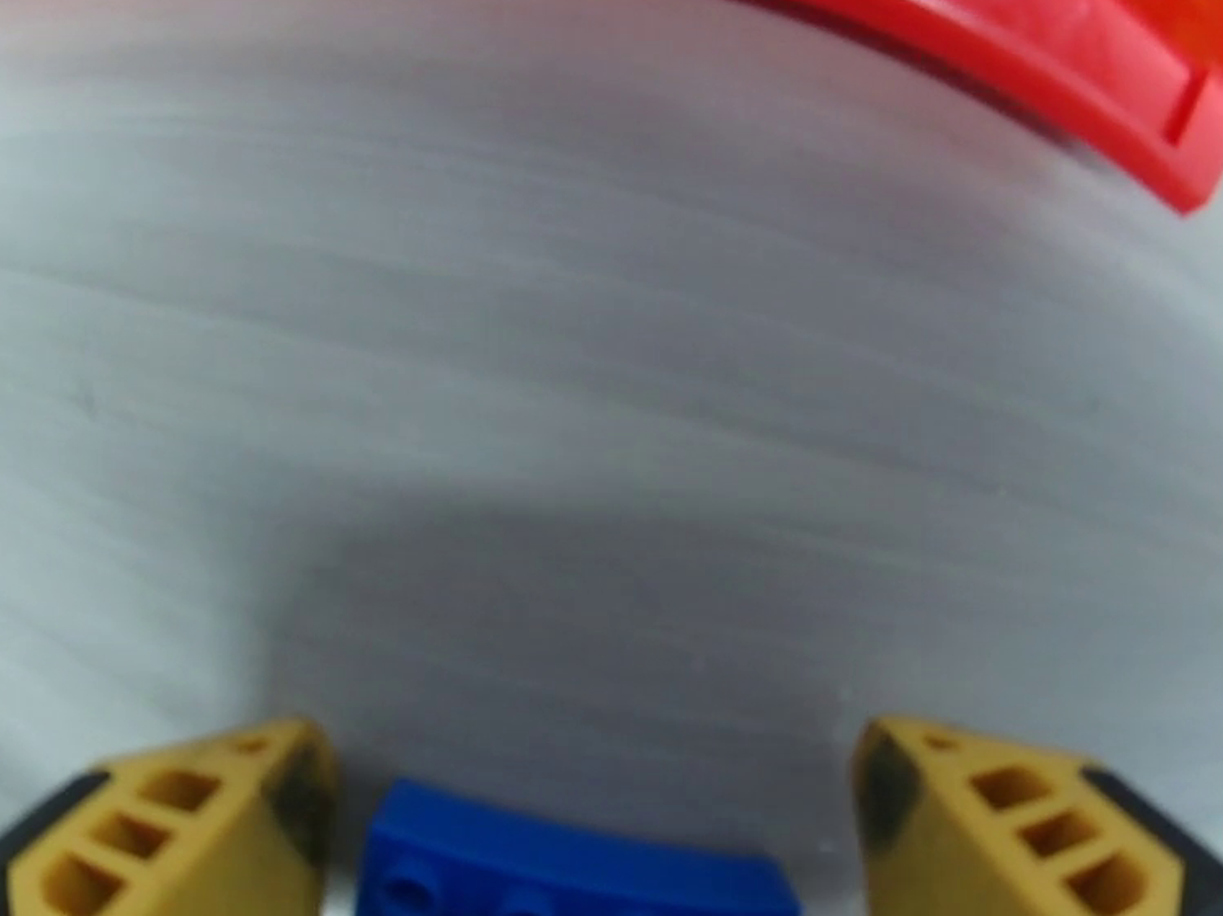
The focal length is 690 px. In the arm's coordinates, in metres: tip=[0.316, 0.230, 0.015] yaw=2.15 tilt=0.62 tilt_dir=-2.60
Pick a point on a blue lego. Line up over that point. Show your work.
Blue lego: pixel (573, 866)
Spot straight below the gripper: (616, 750)
Gap right in the picture ≈ -0.007 m
Gap up in the picture ≈ -0.014 m
Picture right, in the arm's axes = (cos(yaw), sin(yaw)) = (cos(2.15), sin(2.15)) = (-0.547, 0.837)
Picture up, in the arm's axes = (-sin(yaw), cos(yaw)) = (-0.837, -0.547)
Move = gap right × picture right + gap up × picture up = -0.007 × (-0.547, 0.837) + (-0.014) × (-0.837, -0.547) = (0.016, 0.002) m
Target = tip + move = (0.316, 0.230) + (0.016, 0.002) = (0.332, 0.232) m
Length of the move = √(0.016² + 0.002²) = 0.016 m
Lined up already (within 0.02 m)? 0.016 < 0.02, so yes
